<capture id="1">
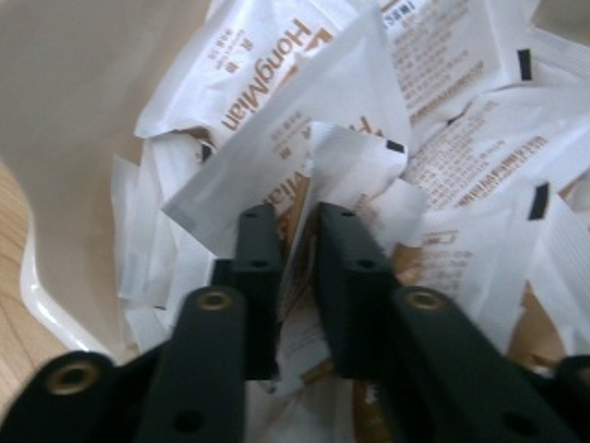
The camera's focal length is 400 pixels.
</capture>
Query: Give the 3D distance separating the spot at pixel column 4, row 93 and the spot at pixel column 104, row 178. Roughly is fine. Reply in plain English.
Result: Measured in 3D, the distance from the spot at pixel column 4, row 93 to the spot at pixel column 104, row 178 is 4 centimeters.
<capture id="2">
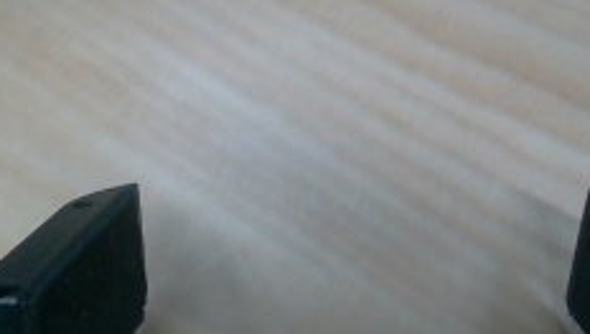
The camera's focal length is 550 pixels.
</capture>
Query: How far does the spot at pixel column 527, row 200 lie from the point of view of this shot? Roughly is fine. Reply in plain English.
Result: In this image, the depth of the spot at pixel column 527, row 200 is roughly 12 centimeters.
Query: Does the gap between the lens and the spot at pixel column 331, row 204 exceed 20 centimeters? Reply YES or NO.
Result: NO
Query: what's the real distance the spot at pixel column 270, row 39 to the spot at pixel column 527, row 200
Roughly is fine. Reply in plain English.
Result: As the crow flies, the spot at pixel column 270, row 39 to the spot at pixel column 527, row 200 is 7 centimeters.
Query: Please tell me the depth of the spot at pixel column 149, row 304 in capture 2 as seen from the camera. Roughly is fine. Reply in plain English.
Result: The camera sees the spot at pixel column 149, row 304 in capture 2 at a depth of 11 centimeters.
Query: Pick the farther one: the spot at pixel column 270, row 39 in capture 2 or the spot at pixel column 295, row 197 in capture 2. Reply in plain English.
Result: Ranking the spot at pixel column 270, row 39 in capture 2 and the spot at pixel column 295, row 197 in capture 2 by depth, the farther comes out as the spot at pixel column 270, row 39 in capture 2.
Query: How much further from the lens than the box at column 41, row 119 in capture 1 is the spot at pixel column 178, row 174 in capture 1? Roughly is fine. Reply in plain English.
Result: The distance from the camera to the spot at pixel column 178, row 174 in capture 1 exceeds that to the box at column 41, row 119 in capture 1 by 2 centimeters.
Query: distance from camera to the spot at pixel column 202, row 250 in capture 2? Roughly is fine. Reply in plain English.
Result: The spot at pixel column 202, row 250 in capture 2 lies at roughly 11 centimeters from the camera.
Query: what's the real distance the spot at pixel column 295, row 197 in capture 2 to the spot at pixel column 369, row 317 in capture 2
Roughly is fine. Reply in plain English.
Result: The actual distance between the spot at pixel column 295, row 197 in capture 2 and the spot at pixel column 369, row 317 in capture 2 is close to 3 centimeters.
